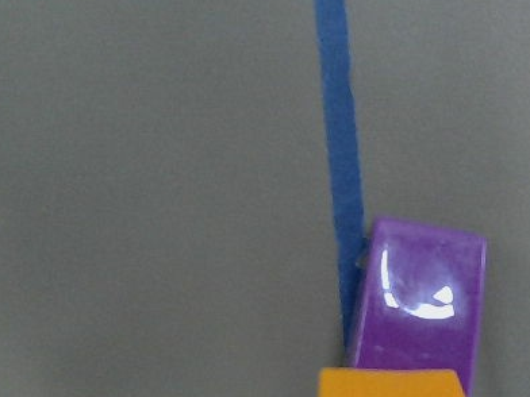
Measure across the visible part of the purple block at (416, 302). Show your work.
Real size ≈ 3.4 cm
Edge pixels: (359, 291), (480, 315)
Apparent size = √((480 - 359)² + (315 - 291)²) = 123 px
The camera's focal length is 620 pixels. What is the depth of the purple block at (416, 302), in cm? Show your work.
Depth = focal length × real size / apparent size = 620 × 3.4 / 123 = 17.1 cm
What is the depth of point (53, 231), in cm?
20.1
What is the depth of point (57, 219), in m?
0.201
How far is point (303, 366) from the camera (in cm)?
19.7
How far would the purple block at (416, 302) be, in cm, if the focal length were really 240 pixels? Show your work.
Depth = focal length × real size / apparent size = 240 × 3.4 / 123 = 6.6 cm
